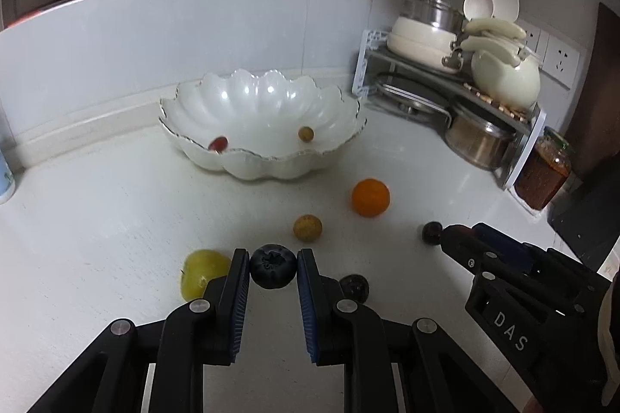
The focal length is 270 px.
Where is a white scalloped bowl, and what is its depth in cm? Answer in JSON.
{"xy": [276, 163], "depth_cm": 26.5}
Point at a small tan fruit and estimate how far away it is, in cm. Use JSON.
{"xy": [305, 134], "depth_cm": 37.9}
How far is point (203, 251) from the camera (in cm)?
19.2
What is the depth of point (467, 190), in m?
0.343
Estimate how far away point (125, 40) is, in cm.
32.1
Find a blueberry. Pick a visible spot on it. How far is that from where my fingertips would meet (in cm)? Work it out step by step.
Where the fingertips would meet: at (272, 257), depth: about 13.1 cm
Blueberry: at (272, 267), depth: about 10.6 cm
Forward = object depth - fingertip depth = 10.6 - 13.1 = -2.5 cm
Right of the fingertips: about 0.0 cm
Down from the fingertips: about -0.2 cm
Total distance = sqrt(forward^2 + right^2 + down^2) = sqrt((-2.5)^2 + 0.0^2 + (-0.2)^2) = 2.5 cm
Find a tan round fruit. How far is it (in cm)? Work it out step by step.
Position in the image: (308, 227)
Edge pixels: (292, 228), (322, 228)
Size in pixels = 322 - 292 = 30 px
Real size: about 2.9 cm
Depth = focal length * real size / size in pixels = 270 * 2.9 / 30 = 26.1 cm
